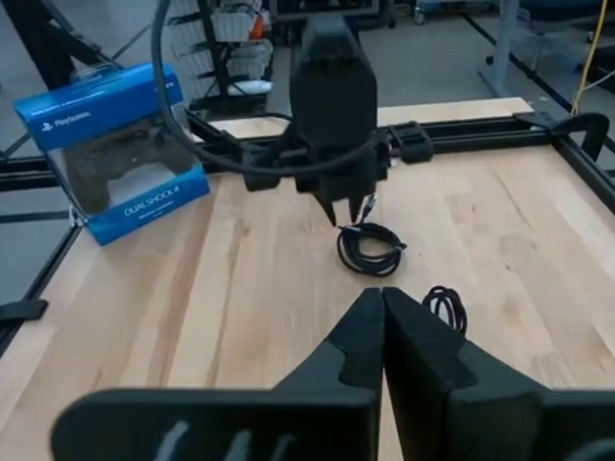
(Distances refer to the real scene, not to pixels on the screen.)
point-to-point distance point (469, 268)–point (565, 82): 283 centimeters
point (469, 268) depth from viewpoint: 46 centimeters
depth reading for point (388, 81): 284 centimeters
estimated 3D distance, point (596, 278) to point (194, 90): 253 centimeters
depth separation point (596, 278) to point (565, 82): 218 centimeters
